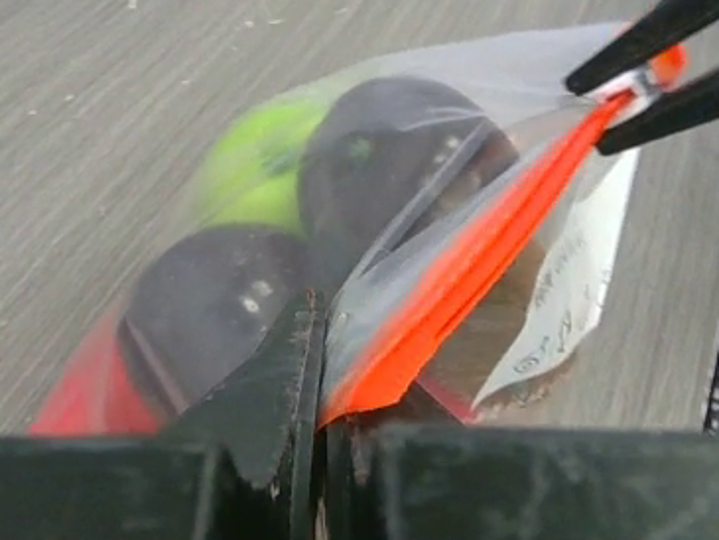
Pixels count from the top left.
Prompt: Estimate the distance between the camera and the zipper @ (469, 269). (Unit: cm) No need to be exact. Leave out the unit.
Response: 13

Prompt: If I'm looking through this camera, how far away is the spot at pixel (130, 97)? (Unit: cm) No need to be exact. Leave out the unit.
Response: 41

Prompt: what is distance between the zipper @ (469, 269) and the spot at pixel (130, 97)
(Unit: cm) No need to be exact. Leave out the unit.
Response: 33

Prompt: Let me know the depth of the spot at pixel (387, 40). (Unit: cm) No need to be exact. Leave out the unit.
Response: 50

